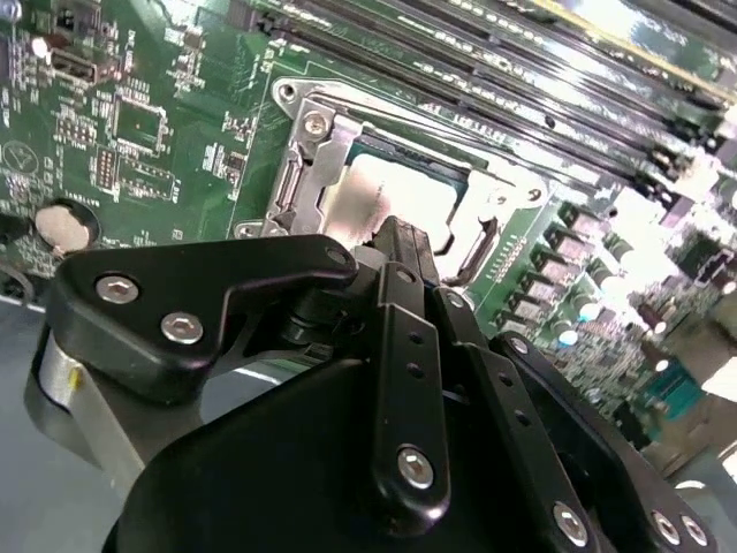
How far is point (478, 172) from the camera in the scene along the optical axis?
157 mm

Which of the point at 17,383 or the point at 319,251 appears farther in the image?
the point at 17,383

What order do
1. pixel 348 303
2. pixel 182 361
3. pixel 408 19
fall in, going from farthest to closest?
pixel 408 19, pixel 348 303, pixel 182 361

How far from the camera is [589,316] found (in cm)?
18.4

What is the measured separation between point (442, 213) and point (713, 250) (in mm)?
103

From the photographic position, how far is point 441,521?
64mm

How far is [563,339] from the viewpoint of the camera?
0.191 meters

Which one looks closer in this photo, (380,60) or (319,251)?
(319,251)

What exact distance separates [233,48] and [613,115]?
125mm

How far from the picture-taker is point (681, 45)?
0.139m

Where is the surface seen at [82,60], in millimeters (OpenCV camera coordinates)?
(-85, -64, 135)

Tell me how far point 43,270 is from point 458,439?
0.623 ft

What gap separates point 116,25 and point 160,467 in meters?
0.143

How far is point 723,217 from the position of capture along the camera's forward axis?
16.9 centimetres

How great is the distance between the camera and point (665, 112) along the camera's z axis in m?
0.147

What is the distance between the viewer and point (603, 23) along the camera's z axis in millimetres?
136

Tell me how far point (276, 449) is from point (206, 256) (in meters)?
0.042

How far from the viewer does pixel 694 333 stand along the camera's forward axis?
0.618ft

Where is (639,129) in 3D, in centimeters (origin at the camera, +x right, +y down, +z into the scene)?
(9.1, -4.8, 15.1)

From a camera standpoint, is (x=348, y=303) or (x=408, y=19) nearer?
(x=348, y=303)

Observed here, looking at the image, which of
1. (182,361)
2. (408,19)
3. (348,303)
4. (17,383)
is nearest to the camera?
(182,361)

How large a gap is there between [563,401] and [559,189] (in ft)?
0.293

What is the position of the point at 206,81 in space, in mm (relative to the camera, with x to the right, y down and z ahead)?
(-53, -63, 149)
